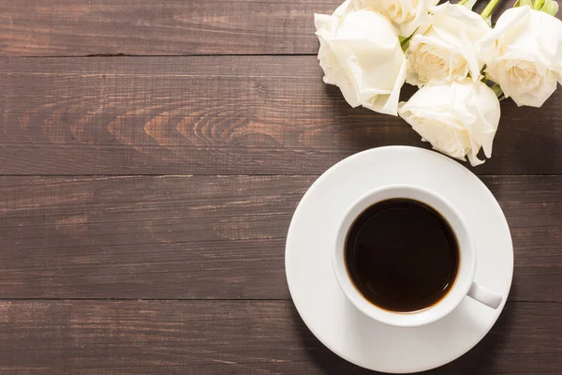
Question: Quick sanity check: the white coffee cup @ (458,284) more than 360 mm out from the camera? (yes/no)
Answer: Yes.

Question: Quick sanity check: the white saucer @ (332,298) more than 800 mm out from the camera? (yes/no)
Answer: No.

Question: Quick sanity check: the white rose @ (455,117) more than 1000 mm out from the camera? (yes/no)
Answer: No.

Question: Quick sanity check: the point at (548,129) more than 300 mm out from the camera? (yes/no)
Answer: Yes.

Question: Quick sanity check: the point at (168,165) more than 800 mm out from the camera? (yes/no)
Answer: No.

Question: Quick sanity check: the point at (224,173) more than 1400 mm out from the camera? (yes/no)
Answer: No.

